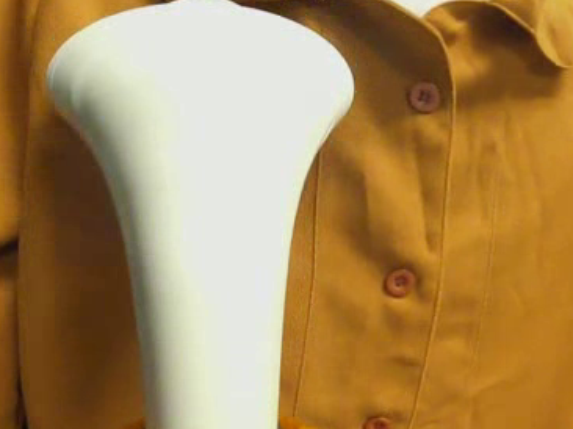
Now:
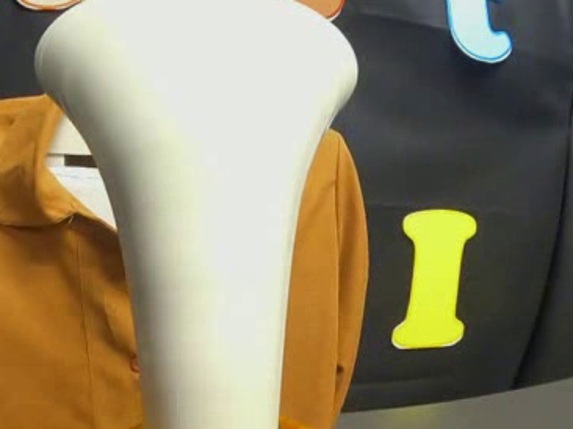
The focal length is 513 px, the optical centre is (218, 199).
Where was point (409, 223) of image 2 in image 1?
hidden
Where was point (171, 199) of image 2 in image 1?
moved
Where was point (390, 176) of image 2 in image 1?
hidden
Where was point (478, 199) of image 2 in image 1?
out of view
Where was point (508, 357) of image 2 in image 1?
out of view
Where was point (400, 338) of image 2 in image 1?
hidden
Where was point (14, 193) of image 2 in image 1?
out of view
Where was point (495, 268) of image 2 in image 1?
out of view
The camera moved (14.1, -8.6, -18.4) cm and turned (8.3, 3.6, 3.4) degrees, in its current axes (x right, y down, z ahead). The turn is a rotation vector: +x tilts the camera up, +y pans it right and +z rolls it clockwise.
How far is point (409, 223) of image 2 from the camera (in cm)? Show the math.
Match in image 1: hidden, so can't triangulate
Depth by eye ≈ 91.4 cm
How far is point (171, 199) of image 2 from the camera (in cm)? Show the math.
Match in image 1: it moved, so can't triangulate
Depth by eye ≈ 10.7 cm
